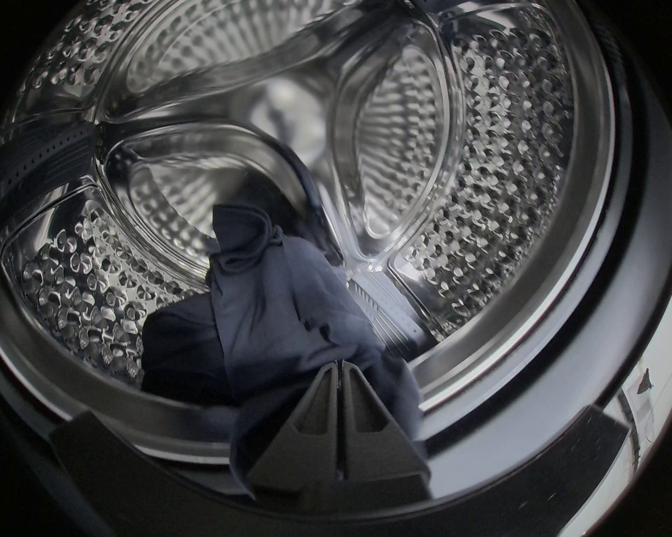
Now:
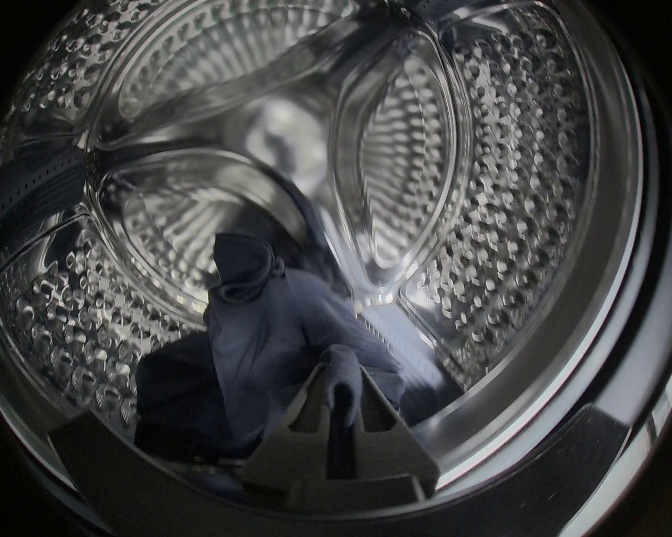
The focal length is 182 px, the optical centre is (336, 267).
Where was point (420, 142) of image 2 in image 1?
[414, 124]
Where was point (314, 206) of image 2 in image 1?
[312, 179]
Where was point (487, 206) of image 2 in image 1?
[474, 186]
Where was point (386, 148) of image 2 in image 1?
[382, 128]
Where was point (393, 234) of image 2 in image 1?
[384, 209]
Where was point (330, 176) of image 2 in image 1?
[328, 152]
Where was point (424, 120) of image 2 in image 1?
[418, 104]
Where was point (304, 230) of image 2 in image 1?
[302, 198]
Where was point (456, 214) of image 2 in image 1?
[444, 194]
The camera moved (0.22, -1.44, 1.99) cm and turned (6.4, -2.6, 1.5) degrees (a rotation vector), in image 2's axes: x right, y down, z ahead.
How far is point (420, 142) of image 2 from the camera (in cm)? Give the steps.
Same point in image 1: (414, 124)
Lens distortion: too large to triangulate
Depth by eye ≈ 20.7 cm
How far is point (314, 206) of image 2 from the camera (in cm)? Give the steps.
Same point in image 1: (312, 179)
Lens distortion: small
Without the rotation = (312, 179) rotated by (-6.4, 2.6, -1.5) degrees = (319, 204)
Disparity in x = 319 - 314 = 5 px, too small to triangulate
Depth by eye ≈ 18.4 cm
